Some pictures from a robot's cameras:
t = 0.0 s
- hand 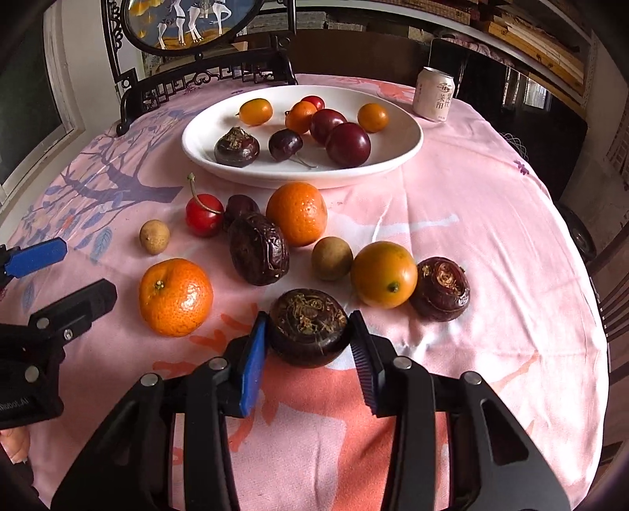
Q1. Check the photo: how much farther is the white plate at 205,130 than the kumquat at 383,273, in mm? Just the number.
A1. 122

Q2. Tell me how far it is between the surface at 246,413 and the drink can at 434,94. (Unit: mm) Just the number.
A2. 434

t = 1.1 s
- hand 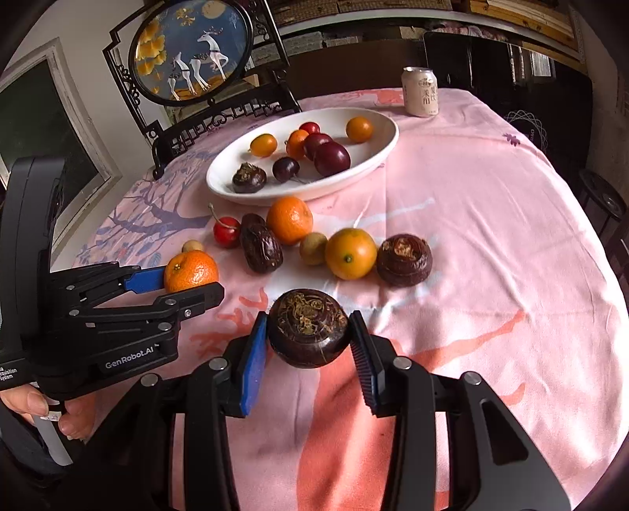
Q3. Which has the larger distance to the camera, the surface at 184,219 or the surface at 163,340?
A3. surface at 184,219

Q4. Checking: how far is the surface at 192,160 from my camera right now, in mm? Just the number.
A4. 458

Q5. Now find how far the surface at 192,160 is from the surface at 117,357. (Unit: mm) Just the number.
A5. 498

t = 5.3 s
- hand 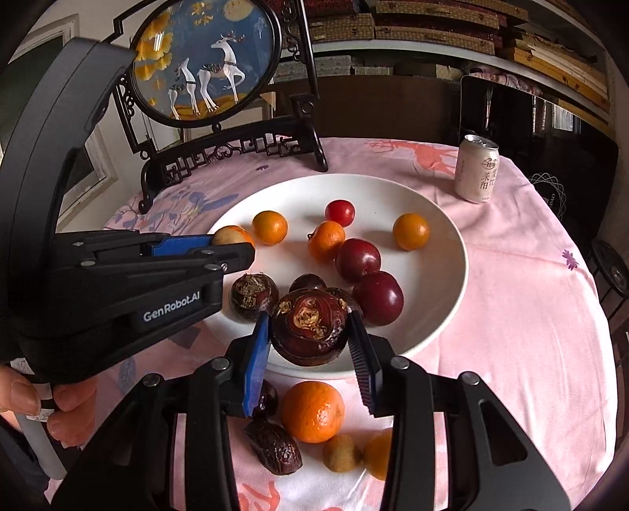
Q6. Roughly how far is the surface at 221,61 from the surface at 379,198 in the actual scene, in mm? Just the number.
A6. 371

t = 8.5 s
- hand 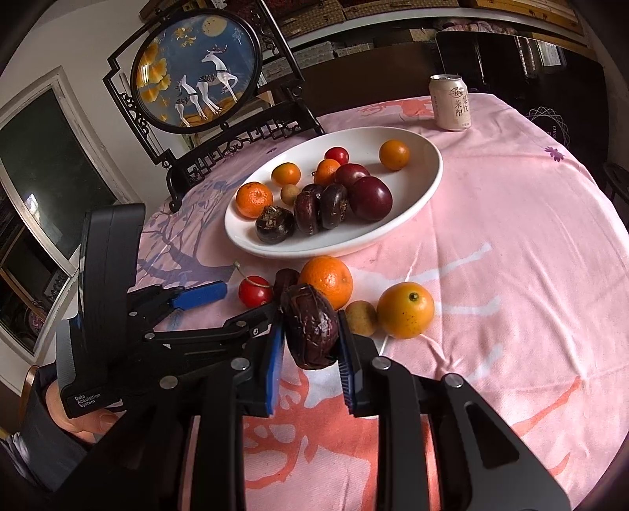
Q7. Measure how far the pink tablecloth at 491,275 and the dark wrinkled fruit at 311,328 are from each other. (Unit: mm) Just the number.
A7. 138

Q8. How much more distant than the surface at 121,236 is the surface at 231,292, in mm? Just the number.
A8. 151

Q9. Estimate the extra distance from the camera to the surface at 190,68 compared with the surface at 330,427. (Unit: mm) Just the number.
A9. 229

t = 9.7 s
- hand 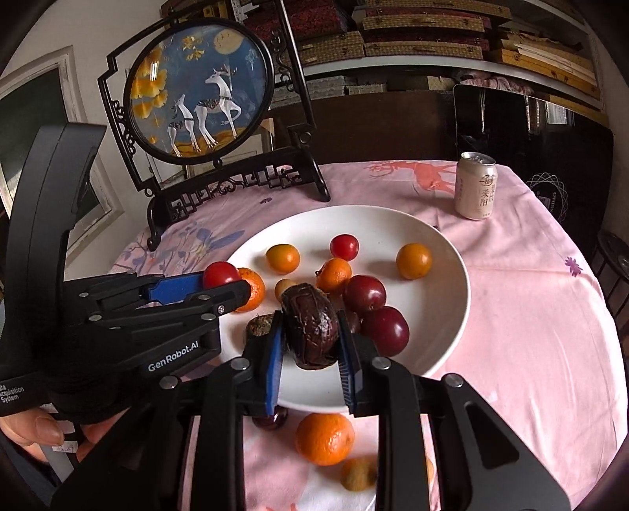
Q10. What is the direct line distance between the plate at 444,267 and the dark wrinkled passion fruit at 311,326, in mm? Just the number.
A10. 176

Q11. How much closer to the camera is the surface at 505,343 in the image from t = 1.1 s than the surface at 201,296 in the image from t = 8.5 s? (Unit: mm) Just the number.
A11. 103

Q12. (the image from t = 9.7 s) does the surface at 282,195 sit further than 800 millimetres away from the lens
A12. no

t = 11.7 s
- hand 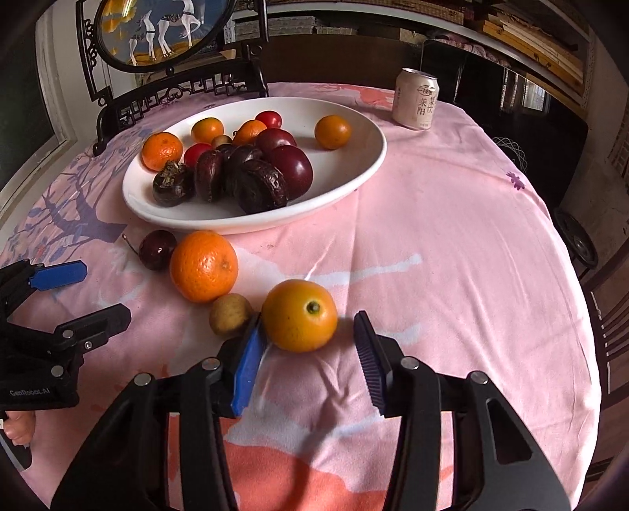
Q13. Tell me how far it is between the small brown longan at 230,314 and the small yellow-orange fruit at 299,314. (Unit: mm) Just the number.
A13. 35

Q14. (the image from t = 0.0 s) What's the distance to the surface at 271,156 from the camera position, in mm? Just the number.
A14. 216

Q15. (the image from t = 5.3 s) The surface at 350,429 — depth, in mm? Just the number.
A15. 129

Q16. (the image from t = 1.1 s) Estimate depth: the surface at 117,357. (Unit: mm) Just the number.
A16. 72

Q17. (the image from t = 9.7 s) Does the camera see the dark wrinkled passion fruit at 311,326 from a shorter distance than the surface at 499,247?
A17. yes

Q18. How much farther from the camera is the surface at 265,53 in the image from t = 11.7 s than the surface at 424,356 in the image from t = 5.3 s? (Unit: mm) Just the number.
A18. 657

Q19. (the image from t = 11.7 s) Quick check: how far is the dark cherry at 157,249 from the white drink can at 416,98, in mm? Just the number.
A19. 350

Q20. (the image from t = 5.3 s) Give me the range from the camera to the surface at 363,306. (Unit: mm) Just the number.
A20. 166

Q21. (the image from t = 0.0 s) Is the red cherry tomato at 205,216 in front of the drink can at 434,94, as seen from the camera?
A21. yes

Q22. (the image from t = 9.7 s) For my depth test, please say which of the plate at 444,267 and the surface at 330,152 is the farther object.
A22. surface at 330,152

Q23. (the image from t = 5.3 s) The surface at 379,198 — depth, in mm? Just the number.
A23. 284

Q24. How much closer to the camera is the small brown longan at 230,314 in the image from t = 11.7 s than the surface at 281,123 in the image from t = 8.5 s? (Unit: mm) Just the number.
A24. 368

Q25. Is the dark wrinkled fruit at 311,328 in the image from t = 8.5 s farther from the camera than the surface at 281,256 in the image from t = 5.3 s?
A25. no

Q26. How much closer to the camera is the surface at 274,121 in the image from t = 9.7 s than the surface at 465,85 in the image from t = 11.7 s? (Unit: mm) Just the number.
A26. 706

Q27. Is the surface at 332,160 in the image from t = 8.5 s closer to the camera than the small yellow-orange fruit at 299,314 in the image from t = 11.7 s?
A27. no

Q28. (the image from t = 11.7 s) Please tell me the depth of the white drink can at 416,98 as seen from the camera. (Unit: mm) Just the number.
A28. 260

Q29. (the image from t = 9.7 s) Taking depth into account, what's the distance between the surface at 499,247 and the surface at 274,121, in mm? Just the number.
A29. 1150

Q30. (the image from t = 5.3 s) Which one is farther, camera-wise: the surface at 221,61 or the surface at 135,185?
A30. surface at 135,185

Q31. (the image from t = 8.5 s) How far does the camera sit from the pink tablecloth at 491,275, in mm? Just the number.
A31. 140

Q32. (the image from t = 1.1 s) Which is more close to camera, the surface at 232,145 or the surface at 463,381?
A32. surface at 463,381

